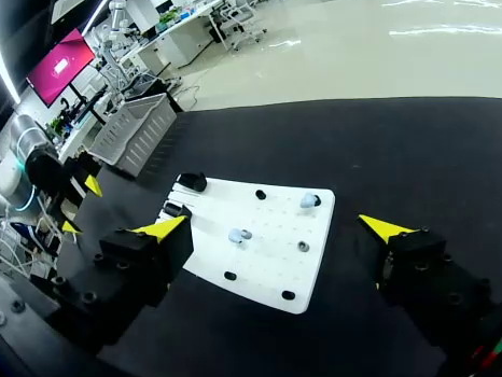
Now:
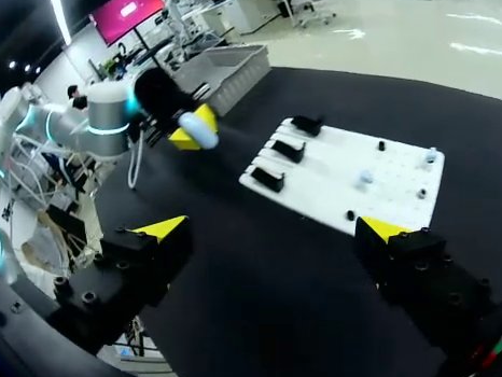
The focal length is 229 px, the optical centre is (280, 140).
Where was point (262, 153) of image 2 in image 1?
[161, 214]
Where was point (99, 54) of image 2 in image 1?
[44, 113]
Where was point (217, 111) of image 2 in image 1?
[128, 173]
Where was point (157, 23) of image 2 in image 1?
[99, 69]
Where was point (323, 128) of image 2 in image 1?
[209, 181]
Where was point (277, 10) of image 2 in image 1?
[209, 36]
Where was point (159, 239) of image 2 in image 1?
on the gripper
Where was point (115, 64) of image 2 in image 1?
[61, 121]
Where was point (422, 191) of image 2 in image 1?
[302, 243]
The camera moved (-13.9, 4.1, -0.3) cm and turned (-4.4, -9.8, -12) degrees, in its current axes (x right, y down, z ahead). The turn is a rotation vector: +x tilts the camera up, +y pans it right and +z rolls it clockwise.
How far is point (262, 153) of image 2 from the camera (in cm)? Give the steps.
Match in image 1: (161, 214)
Lens distortion: too large to triangulate
Depth by eye ≈ 40.6 cm
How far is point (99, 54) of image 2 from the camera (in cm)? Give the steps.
Match in image 1: (44, 113)
Lens distortion: too large to triangulate
Depth by eye ≈ 328.1 cm
